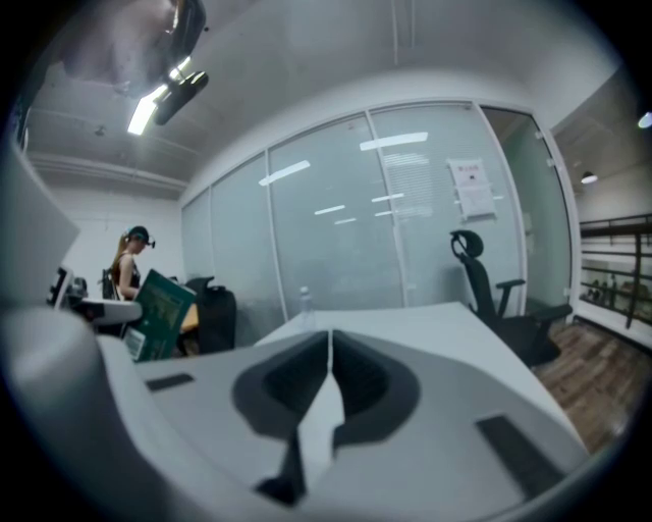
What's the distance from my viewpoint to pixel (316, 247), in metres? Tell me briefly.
It's roughly 1.28 m from the lens.
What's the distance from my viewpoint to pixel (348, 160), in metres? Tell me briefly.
It's roughly 1.16 m from the lens.
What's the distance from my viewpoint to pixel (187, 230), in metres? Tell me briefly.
It's roughly 2.03 m from the lens.
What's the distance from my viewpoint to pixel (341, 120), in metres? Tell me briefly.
It's roughly 1.16 m from the lens.
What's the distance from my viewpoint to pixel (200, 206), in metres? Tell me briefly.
It's roughly 1.87 m from the lens.
